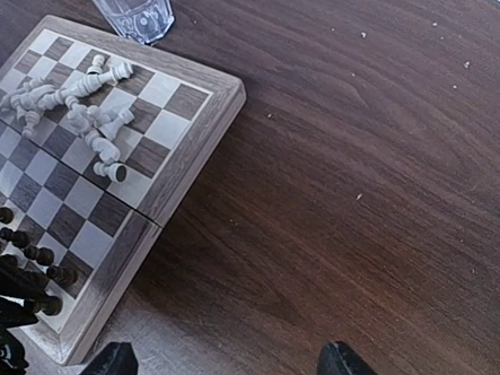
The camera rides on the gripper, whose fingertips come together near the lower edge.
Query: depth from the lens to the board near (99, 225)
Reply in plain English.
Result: It's roughly 11.7in from the lens.
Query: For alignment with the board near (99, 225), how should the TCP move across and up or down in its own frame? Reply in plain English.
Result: Go 3.9in to the left and 3.2in down.
